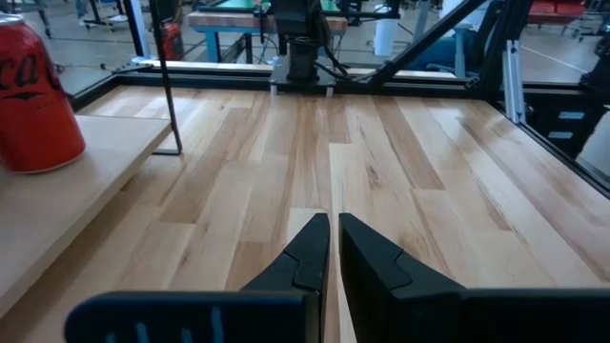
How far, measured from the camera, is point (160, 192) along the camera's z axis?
1.090ft

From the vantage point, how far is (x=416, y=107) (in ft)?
1.844

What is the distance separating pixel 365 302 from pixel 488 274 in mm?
234

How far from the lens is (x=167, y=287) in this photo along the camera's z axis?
236 millimetres

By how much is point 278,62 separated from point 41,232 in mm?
548

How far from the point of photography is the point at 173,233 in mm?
283

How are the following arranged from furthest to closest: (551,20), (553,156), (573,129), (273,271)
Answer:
(551,20), (573,129), (553,156), (273,271)

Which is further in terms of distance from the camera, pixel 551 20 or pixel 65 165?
pixel 551 20

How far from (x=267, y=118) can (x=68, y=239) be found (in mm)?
327

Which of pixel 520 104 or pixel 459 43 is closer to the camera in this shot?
pixel 520 104

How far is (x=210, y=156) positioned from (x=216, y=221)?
127 millimetres

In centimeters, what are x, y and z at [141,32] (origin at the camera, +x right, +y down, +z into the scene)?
(-183.9, -157.1, 339.3)

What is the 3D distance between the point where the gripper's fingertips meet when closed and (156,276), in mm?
196

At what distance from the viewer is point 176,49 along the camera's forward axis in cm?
342.3

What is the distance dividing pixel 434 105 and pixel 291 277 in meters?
0.585

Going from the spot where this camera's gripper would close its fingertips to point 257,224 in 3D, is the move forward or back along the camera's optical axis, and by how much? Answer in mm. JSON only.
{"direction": "forward", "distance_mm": 188}

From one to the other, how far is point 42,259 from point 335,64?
54.9 centimetres

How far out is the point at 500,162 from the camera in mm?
410

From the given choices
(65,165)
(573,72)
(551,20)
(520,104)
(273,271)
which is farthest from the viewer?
(551,20)

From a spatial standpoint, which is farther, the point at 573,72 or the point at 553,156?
the point at 573,72

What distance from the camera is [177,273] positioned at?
246 mm

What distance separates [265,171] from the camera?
375 mm

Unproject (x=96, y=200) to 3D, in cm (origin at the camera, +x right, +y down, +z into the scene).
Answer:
(-17.5, 2.2, 25.5)

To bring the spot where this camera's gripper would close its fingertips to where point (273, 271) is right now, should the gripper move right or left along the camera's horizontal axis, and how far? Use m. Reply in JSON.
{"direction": "left", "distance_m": 0.017}

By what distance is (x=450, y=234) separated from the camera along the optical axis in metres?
0.295

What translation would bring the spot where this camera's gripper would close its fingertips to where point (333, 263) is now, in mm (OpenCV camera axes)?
(12, 56, 151)

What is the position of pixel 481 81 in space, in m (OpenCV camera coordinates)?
(0.336, -0.179, 0.590)
